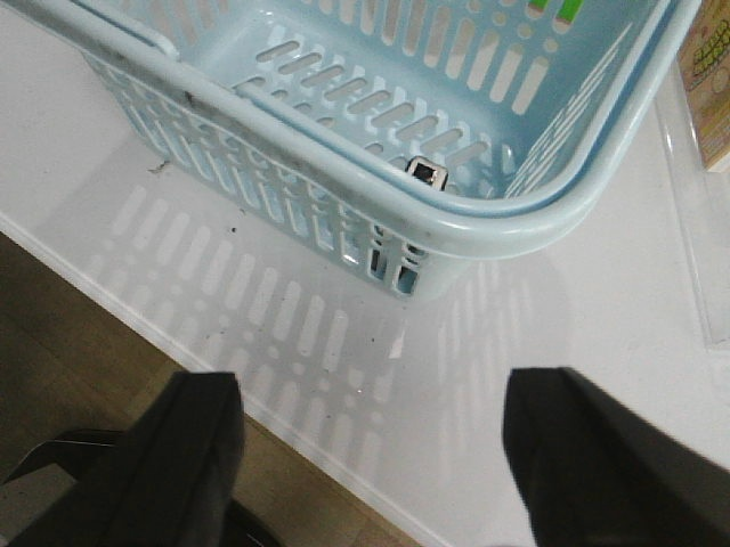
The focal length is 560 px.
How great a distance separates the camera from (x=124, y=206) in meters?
0.403

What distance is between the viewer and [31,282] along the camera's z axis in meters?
1.203

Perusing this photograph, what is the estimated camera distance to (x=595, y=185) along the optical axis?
0.212m

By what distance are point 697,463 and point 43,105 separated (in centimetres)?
47.8

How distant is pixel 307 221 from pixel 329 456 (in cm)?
14.5

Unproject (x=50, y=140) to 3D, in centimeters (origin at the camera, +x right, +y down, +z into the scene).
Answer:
(-23.0, -8.9, 41.9)

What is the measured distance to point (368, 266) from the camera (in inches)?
13.79

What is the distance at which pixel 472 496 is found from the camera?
343 millimetres

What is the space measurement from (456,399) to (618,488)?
294mm

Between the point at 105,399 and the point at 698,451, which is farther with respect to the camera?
the point at 105,399

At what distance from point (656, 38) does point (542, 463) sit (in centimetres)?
22.6

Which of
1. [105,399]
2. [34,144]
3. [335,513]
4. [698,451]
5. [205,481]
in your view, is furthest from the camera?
[105,399]

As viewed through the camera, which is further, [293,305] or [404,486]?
[293,305]

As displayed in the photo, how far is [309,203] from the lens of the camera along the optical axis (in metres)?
0.309

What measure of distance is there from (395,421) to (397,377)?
0.090 ft

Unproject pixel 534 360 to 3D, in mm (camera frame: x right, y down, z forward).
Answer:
(116, 68, 379)

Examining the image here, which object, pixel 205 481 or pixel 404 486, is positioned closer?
pixel 205 481

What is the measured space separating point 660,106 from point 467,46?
0.180m

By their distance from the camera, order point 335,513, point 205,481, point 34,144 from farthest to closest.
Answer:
point 335,513
point 34,144
point 205,481

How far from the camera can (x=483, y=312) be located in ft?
1.276

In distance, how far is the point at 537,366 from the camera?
377 mm

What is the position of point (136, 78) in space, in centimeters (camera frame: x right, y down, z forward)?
(-9.5, -7.7, 23.9)

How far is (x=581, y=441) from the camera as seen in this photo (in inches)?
3.46
